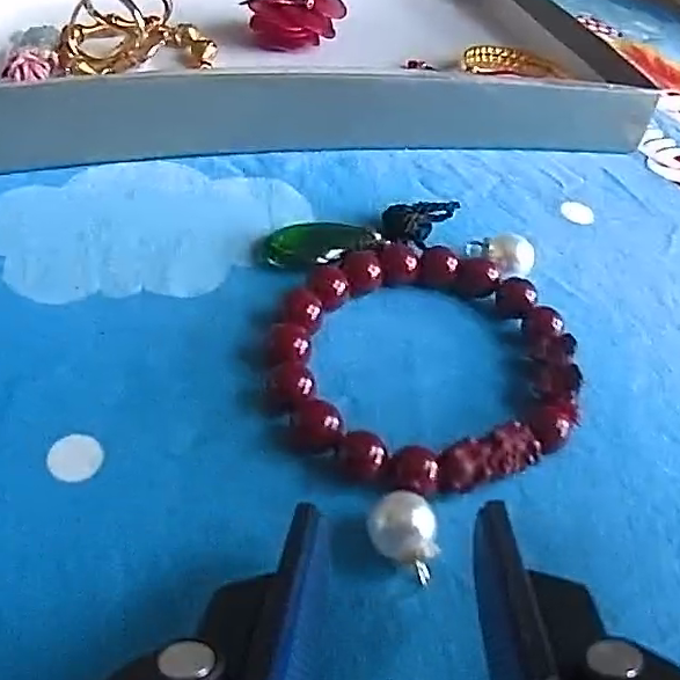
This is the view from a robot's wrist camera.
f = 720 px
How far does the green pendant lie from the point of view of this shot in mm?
191 millimetres
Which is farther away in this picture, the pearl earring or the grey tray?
the grey tray
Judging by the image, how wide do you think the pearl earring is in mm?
16 millimetres
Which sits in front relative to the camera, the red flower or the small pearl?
the small pearl
